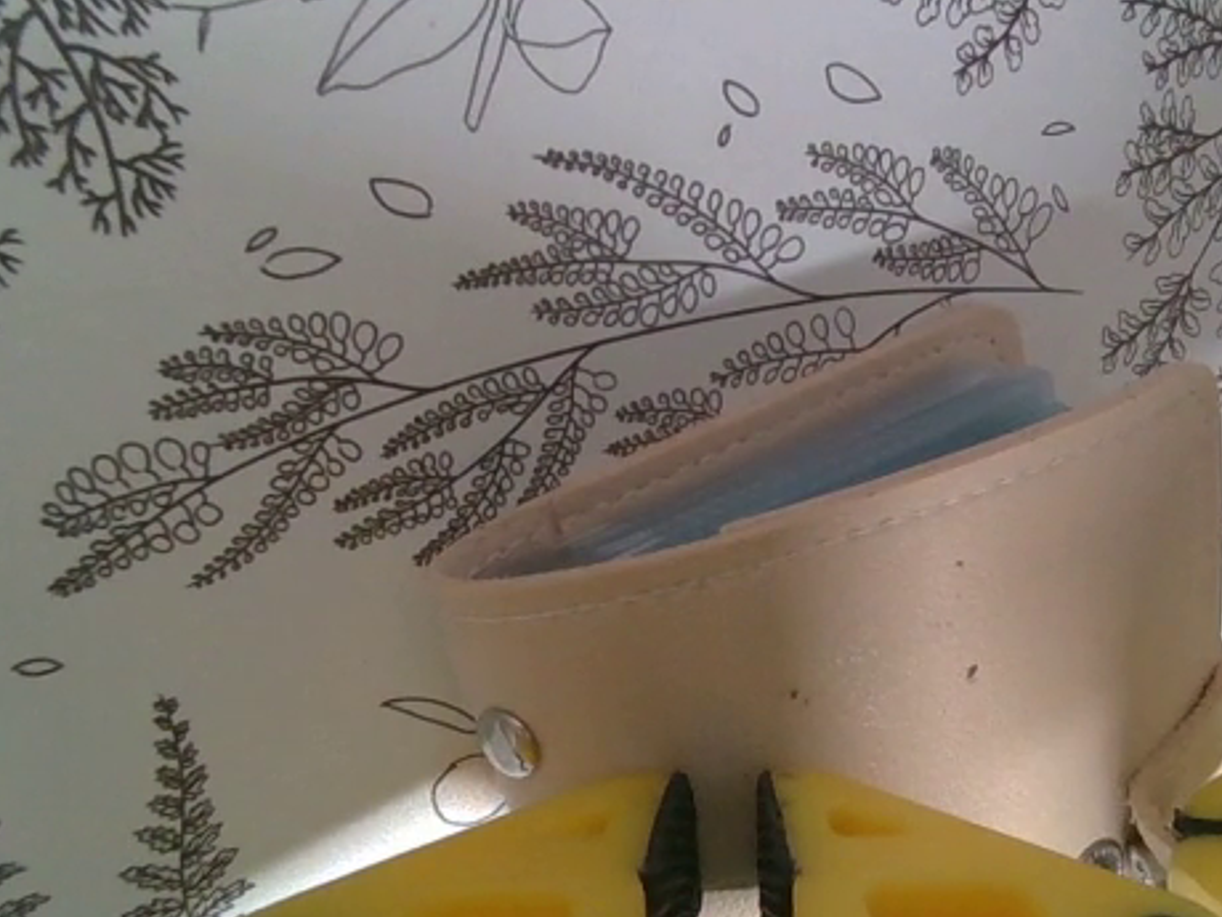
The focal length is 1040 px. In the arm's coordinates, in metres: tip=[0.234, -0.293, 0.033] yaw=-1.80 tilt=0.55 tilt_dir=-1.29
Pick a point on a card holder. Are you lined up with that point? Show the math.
Card holder: at (976, 631)
Where the gripper would land: (719, 814)
Error right in the picture ≈ 0.023 m
Error up in the picture ≈ 0.016 m
Picture right, in the arm's axes = (cos(yaw), sin(yaw)) = (cos(-1.80), sin(-1.80)) = (-0.227, -0.974)
Picture up, in the arm's axes = (-sin(yaw), cos(yaw)) = (0.974, -0.227)
Move = error right * picture right + error up * picture up = 0.023 * (-0.227, -0.974) + 0.016 * (0.974, -0.227) = (0.010, -0.026) m
New position = tip + move = (0.234, -0.293) + (0.010, -0.026) = (0.244, -0.319) m
Distance to move = sqrt(0.010^2 + (-0.026)^2) = 0.028 m
Lined up (within 0.02 m)? 0.028 >= 0.02, so no
